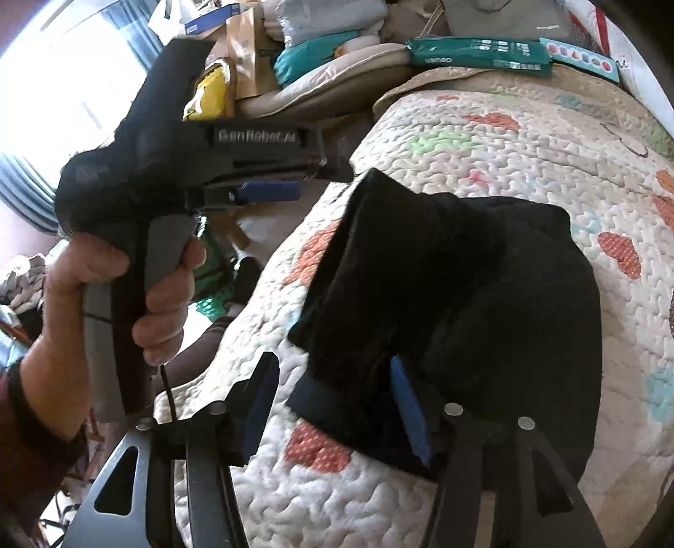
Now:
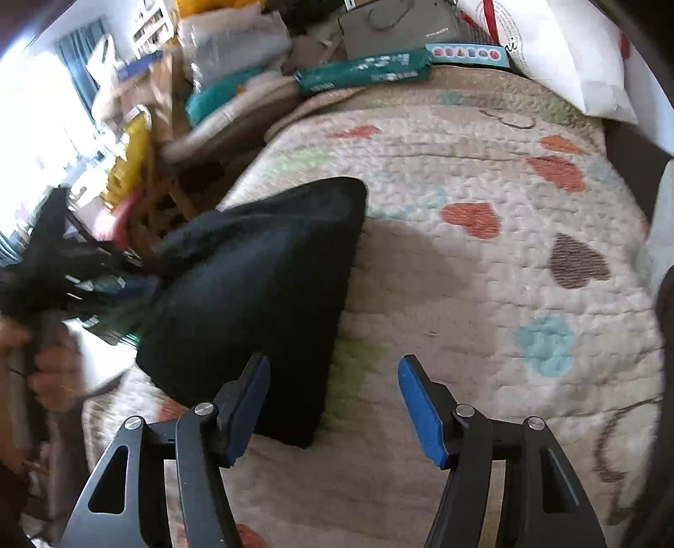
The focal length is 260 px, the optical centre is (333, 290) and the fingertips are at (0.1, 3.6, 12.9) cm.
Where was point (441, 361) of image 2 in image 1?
[604, 398]
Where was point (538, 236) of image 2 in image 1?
[663, 285]
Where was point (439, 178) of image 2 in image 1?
[590, 199]
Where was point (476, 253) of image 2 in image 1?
[626, 293]
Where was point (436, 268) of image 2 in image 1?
[601, 303]
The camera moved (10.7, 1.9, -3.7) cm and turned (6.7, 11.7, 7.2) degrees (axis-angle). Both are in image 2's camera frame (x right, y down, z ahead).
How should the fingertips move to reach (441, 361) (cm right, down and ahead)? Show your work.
In image 1: (604, 398)
Lens distortion: too large to triangulate
Estimated depth ≈ 15.4 cm
Right of the camera ≈ 7.0 cm
Down from the camera ≈ 4.6 cm
Offset = (right, down, depth) - fingertips = (7.0, 4.6, 15.4) - (0.1, 3.6, 12.9) = (6.9, 1.0, 2.5) cm
Between the fingers? no
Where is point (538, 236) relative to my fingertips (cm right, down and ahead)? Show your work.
In image 1: (663, 285)
Lens distortion: too large to triangulate
Estimated depth ≈ 18.6 cm
Right of the camera ≈ 19.7 cm
Down from the camera ≈ -5.1 cm
Offset = (right, down, depth) - fingertips = (19.7, -5.1, 18.6) - (0.1, 3.6, 12.9) = (19.6, -8.7, 5.7) cm
Between the fingers? no
